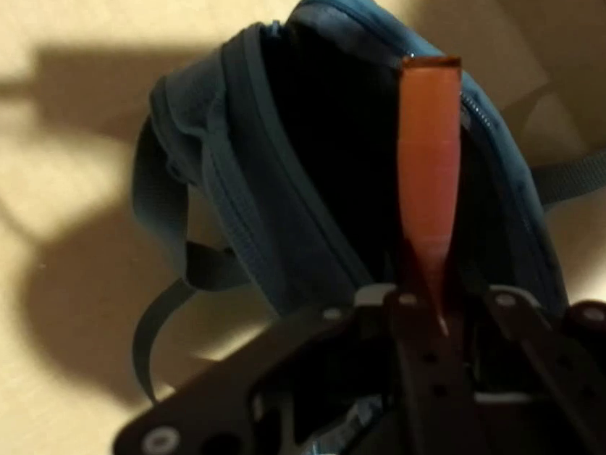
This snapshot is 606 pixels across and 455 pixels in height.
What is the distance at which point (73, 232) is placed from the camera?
12.91 inches

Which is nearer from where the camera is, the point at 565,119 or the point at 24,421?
the point at 565,119

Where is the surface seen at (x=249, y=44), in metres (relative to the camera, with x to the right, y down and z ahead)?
(-0.019, -0.064, 0.186)

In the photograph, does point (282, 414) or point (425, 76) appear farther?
point (425, 76)

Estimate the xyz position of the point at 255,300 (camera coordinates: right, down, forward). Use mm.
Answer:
(-29, 44, 325)

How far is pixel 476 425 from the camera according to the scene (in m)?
0.08

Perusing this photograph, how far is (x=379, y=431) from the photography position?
89mm

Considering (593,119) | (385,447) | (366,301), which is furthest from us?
(593,119)

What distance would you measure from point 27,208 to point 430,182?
271mm

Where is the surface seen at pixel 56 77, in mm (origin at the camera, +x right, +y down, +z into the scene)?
(-145, -88, 318)

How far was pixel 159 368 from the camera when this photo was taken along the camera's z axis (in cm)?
33.5

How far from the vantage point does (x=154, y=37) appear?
311mm

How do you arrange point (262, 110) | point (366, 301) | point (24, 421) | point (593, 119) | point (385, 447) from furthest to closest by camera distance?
point (24, 421), point (593, 119), point (262, 110), point (366, 301), point (385, 447)

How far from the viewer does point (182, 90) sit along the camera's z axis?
0.639 feet

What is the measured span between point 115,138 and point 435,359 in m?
0.27

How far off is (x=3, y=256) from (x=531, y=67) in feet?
1.09

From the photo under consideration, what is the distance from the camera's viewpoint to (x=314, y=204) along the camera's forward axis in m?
0.17

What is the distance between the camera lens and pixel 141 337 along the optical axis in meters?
0.33

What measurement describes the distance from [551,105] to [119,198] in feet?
0.85

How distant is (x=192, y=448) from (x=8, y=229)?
0.30 meters

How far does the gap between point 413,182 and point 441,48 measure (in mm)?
182

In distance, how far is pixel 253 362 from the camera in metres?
0.10

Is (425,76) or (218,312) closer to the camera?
(425,76)
